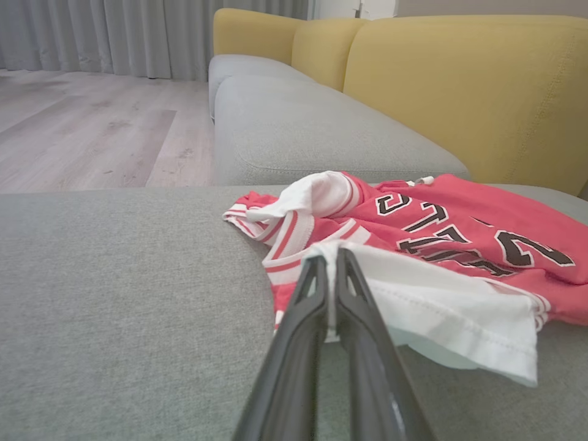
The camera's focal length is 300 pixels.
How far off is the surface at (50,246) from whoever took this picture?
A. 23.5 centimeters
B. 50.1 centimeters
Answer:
A.
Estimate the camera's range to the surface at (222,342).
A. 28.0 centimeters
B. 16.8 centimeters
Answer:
B.
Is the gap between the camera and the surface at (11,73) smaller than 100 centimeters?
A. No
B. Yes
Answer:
A.
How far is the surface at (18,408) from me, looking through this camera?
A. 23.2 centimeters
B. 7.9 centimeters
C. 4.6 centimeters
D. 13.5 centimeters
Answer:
D.
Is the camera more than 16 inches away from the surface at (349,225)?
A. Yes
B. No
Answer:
B.
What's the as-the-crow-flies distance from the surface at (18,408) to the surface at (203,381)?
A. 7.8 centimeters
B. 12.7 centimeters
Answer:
A.
